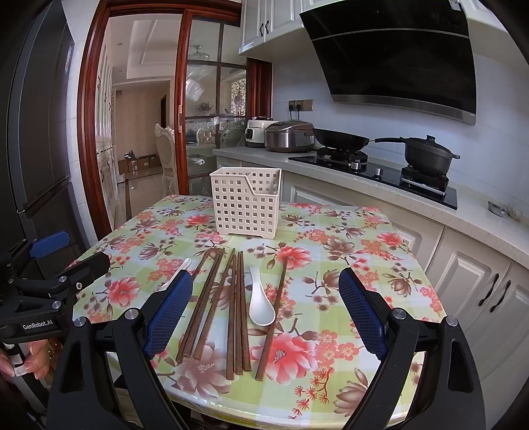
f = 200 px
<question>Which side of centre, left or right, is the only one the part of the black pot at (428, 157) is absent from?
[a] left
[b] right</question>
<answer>a</answer>
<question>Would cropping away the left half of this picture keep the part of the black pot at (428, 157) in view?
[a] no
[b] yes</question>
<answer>b</answer>
